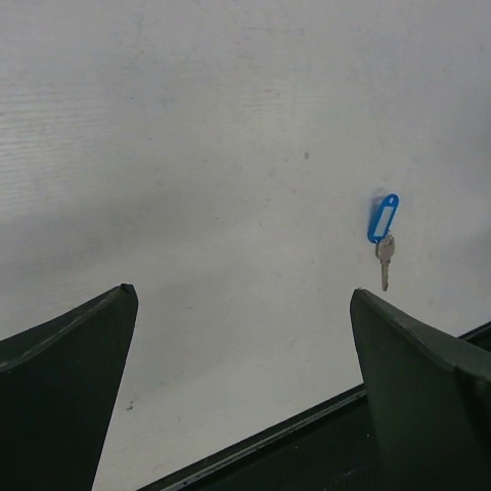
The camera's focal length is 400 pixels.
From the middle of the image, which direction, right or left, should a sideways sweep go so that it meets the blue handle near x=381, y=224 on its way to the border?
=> Right.
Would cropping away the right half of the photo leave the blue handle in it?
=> No.
